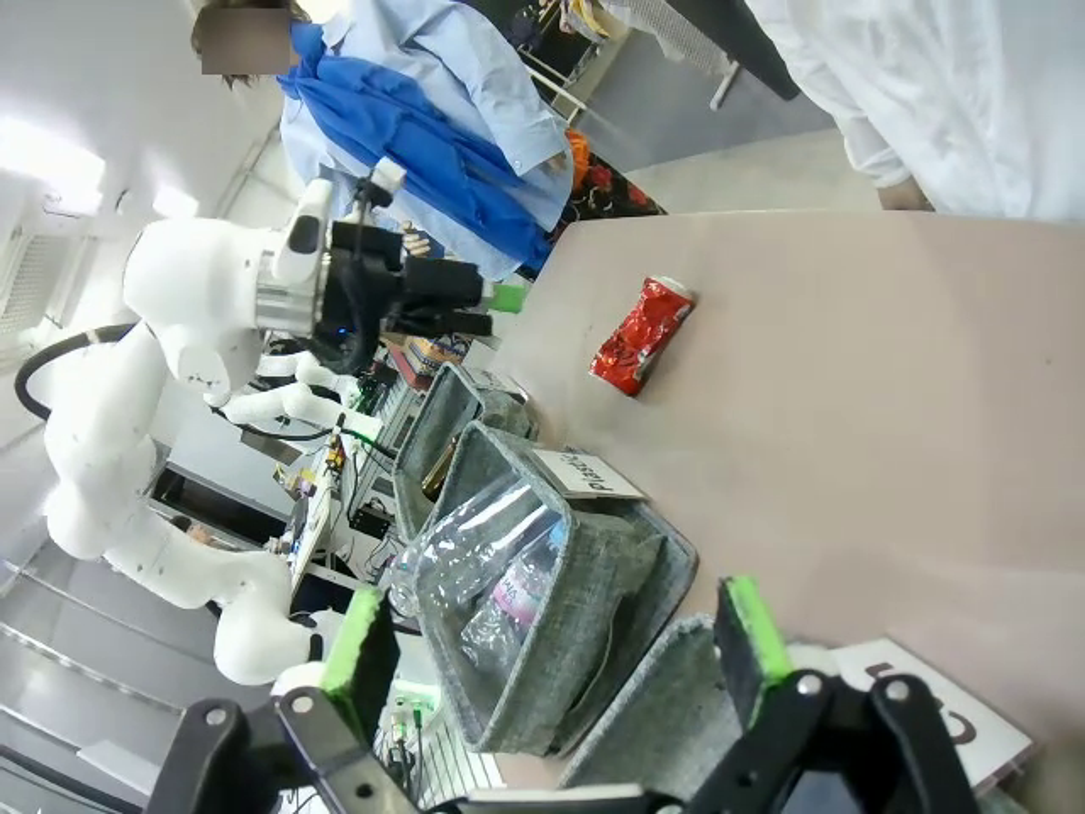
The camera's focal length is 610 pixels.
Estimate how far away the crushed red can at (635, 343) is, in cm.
61.5
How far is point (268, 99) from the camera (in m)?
4.78
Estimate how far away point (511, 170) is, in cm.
108.5
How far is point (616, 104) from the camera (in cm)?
397.2
